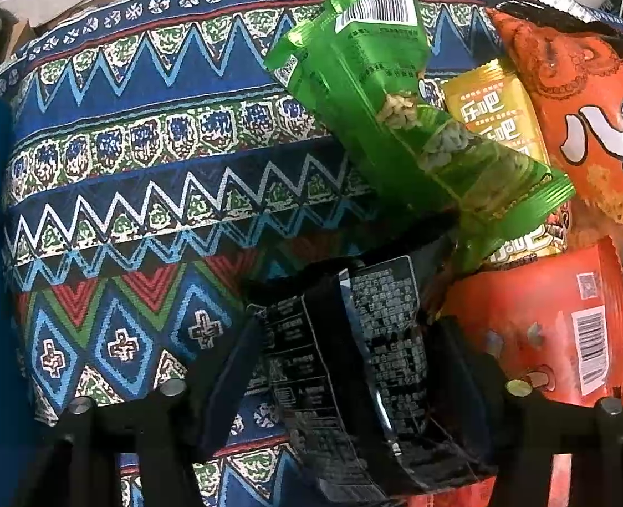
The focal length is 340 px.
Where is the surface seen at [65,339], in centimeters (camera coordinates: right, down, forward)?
(-10.5, 3.7, 11.3)

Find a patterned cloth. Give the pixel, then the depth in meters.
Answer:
(136, 167), 0.133 meters

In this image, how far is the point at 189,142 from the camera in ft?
0.457

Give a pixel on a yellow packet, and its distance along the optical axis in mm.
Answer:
[495,113], 131 mm

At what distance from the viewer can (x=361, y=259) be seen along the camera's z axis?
0.106 m

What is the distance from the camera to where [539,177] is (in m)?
0.095

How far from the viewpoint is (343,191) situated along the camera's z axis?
15.1 centimetres

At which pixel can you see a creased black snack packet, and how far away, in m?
[369,356], 0.097 m

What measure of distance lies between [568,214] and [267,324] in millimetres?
132

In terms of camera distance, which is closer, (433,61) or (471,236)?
(471,236)

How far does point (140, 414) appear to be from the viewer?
67 millimetres

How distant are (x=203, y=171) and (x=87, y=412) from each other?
0.106m

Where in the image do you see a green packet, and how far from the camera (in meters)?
(402, 96), 0.094 meters

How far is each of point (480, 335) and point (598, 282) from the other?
5.3 cm

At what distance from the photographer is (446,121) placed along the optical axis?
9.2 cm

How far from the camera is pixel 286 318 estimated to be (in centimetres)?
11.3

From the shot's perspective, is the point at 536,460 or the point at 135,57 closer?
the point at 536,460

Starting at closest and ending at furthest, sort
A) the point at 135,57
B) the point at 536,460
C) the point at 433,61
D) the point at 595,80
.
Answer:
the point at 536,460, the point at 595,80, the point at 135,57, the point at 433,61

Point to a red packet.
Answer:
(540, 329)

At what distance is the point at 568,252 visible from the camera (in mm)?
107

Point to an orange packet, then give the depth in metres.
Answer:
[596,107], 0.096 metres

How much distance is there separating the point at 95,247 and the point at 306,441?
0.115 m

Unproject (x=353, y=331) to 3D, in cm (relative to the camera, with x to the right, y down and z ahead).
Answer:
(1.2, 2.4, 10.0)
